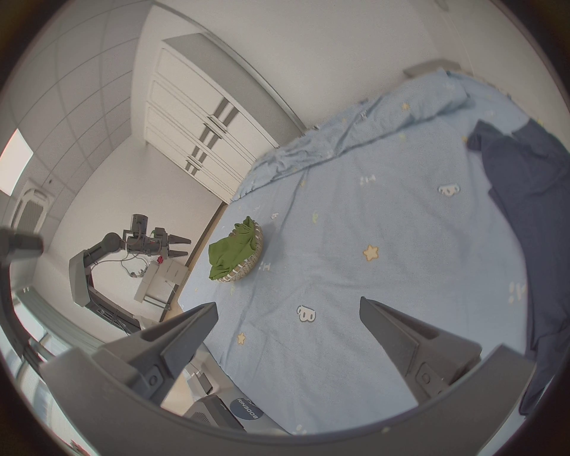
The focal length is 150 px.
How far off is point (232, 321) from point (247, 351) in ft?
0.46

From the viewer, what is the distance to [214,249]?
56.5 centimetres

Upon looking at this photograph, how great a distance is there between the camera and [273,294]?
41.7cm

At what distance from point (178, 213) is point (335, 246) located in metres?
2.97

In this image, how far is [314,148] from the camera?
2.257 feet

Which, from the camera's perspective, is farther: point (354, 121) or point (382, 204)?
point (354, 121)

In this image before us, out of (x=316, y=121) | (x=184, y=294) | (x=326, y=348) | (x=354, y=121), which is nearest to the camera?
(x=326, y=348)

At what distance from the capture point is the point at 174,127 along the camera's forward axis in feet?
4.50

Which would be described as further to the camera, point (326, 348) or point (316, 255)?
point (316, 255)

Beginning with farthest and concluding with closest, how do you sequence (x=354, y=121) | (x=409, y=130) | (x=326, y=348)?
1. (x=354, y=121)
2. (x=409, y=130)
3. (x=326, y=348)

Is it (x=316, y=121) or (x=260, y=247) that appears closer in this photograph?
(x=260, y=247)

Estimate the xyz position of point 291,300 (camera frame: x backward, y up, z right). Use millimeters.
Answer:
(-368, -181, 18)

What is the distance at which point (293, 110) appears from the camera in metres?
1.40

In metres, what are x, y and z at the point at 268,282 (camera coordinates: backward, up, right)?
(-0.458, -0.166, -0.048)

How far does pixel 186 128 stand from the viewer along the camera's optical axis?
53.47 inches

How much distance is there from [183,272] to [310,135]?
3.35 meters

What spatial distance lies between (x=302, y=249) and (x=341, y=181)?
10.58 inches

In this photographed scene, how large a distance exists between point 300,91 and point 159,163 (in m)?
2.58

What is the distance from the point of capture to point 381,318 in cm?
6.9

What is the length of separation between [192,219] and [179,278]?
128.1cm

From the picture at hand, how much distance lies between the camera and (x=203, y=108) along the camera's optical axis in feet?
3.66

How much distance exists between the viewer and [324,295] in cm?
31.8

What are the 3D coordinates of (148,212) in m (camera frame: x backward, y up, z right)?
(-2.136, 0.290, -2.355)
